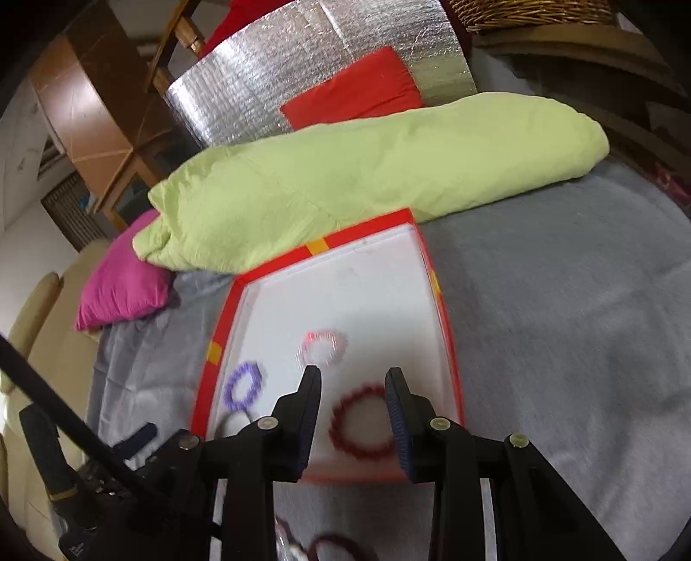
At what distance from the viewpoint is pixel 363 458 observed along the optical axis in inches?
6.58

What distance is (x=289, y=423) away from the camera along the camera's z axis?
81 mm

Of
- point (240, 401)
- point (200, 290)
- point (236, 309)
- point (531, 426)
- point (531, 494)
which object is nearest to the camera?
point (531, 494)

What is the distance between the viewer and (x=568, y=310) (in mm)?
165

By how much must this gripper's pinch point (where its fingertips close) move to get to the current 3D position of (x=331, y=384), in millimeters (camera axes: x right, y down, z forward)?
(-17, 33, 92)

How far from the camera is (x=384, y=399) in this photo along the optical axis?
0.623ft

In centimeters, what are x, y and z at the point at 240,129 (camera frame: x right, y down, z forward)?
(-39.8, -63.8, 75.3)

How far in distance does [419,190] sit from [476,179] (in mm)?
70

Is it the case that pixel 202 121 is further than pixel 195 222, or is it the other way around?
pixel 202 121

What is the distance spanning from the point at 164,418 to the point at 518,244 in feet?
1.710

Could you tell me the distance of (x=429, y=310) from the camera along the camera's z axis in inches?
8.82

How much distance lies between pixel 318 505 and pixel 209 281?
481 mm

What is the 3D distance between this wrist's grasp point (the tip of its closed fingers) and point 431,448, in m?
0.063

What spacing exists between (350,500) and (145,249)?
0.590 metres

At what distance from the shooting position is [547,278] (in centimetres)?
19.2

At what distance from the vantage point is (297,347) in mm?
268

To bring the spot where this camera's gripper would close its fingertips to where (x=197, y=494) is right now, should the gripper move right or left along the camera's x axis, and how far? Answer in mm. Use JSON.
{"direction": "left", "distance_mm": 42}

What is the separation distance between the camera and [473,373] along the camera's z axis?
0.177 meters

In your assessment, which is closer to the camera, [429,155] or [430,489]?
[430,489]

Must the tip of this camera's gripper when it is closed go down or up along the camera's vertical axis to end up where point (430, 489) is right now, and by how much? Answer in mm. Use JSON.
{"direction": "down", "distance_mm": 85}

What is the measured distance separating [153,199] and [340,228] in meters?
0.419

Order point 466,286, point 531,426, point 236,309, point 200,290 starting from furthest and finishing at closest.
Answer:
point 200,290 > point 236,309 > point 466,286 > point 531,426

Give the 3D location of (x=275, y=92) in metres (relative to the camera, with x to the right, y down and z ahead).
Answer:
(-0.251, -0.712, 0.653)

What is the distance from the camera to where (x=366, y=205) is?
1.059ft

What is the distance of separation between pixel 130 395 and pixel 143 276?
276mm

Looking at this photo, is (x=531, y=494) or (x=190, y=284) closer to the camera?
(x=531, y=494)

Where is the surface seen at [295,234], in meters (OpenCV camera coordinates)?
(-0.077, -0.098, 0.362)
